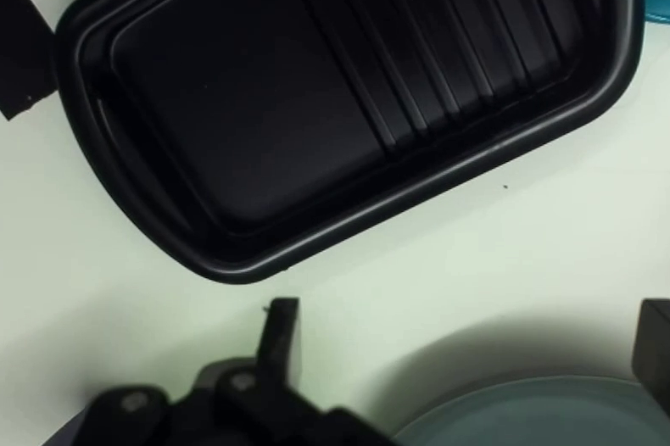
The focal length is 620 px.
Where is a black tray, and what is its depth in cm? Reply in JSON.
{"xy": [306, 74], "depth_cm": 30.4}
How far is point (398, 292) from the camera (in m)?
0.348
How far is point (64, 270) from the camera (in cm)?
36.3
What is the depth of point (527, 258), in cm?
33.5
